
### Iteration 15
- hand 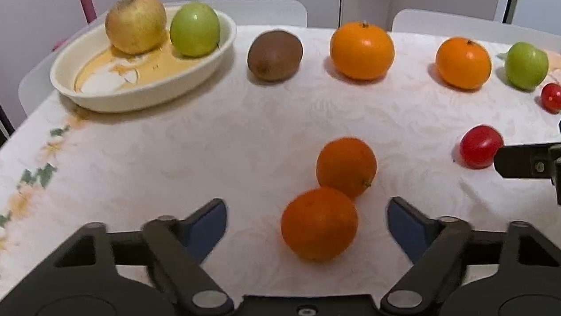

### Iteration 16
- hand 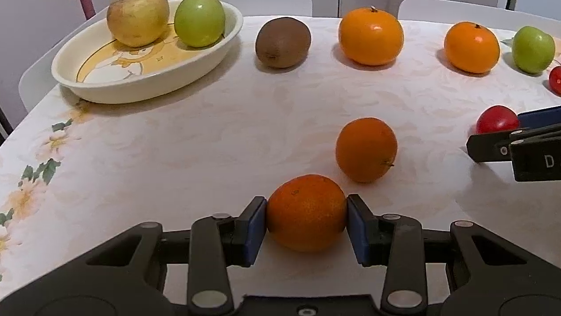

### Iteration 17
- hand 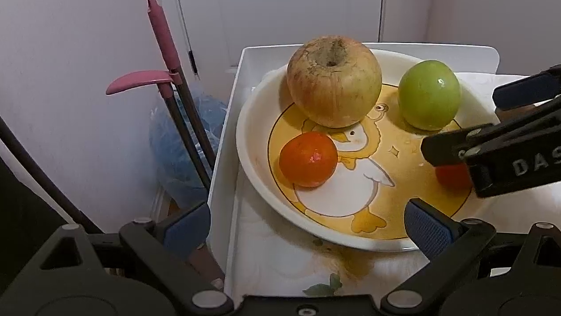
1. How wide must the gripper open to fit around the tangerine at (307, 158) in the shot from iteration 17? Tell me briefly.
The tangerine at (307, 158) in the shot from iteration 17 measures 1.6 in across.
